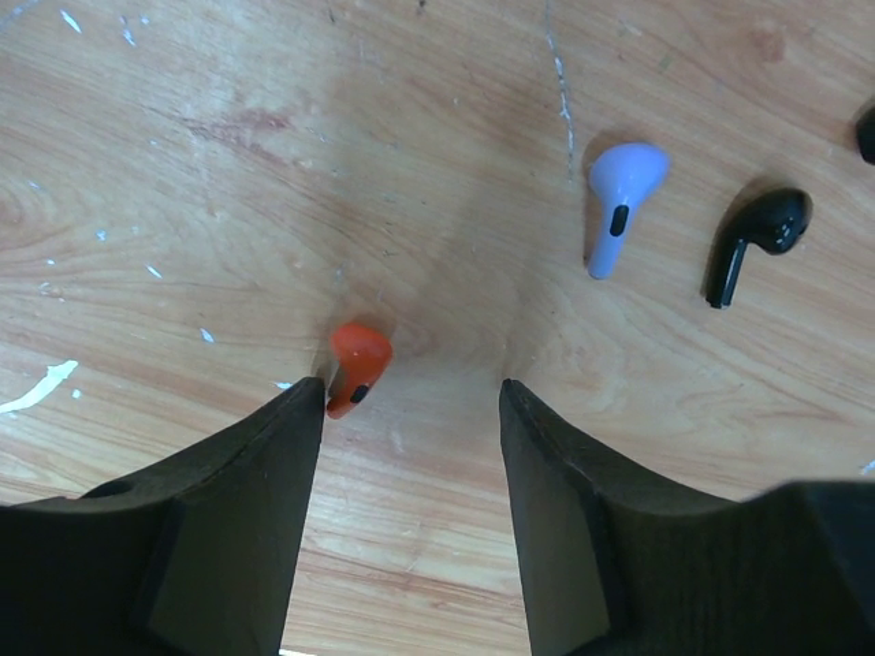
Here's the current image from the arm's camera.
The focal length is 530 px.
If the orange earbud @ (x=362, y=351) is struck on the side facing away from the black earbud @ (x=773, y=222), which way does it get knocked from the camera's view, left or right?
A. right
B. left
A.
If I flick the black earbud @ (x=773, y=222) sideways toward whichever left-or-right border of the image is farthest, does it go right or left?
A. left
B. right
A.
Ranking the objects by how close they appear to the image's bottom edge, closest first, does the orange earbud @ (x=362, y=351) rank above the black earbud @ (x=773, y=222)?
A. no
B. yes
B.
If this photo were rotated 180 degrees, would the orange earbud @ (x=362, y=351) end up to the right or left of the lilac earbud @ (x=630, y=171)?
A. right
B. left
A.
